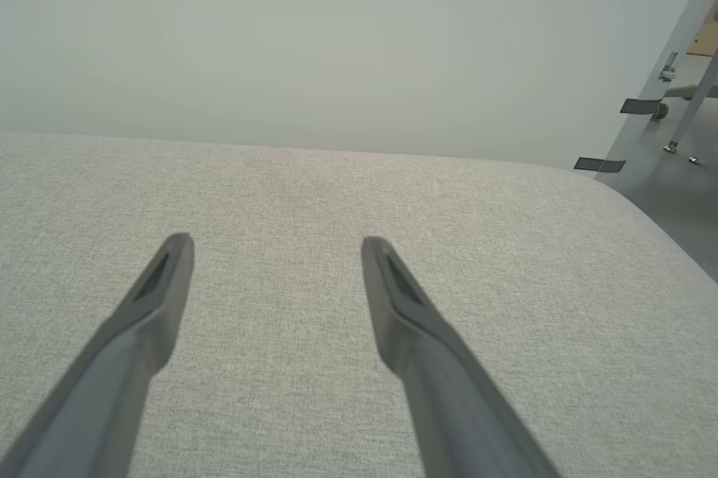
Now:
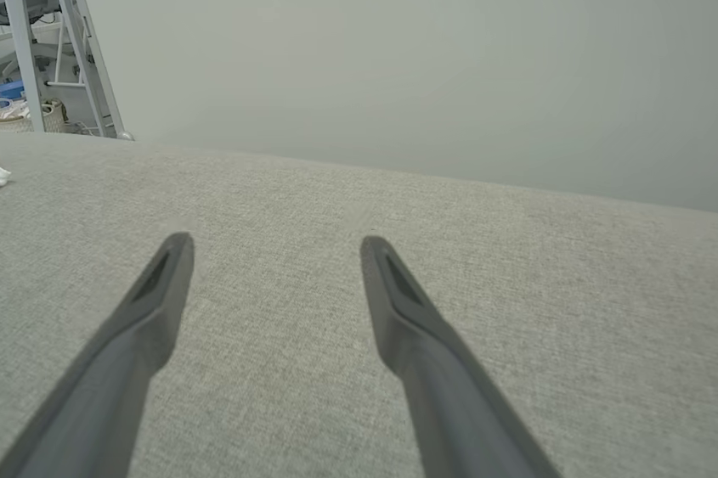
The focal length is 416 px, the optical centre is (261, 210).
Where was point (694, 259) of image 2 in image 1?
[309, 176]
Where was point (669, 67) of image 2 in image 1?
[338, 63]
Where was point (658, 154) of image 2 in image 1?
[342, 116]
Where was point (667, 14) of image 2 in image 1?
[332, 30]
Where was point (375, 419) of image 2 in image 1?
[138, 264]
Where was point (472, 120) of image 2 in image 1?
[234, 98]
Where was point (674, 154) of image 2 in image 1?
[350, 116]
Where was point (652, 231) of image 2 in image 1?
[298, 164]
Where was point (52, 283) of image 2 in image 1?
out of view
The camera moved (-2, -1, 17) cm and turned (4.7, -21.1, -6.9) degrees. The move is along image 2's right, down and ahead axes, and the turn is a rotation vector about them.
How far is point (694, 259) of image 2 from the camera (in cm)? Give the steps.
Match in image 1: (309, 176)
Lens distortion: too large to triangulate
Depth by eye ~ 19.6 cm
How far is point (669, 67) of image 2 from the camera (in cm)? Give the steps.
Match in image 1: (338, 63)
Lens distortion: too large to triangulate
Depth by eye ~ 34.8 cm
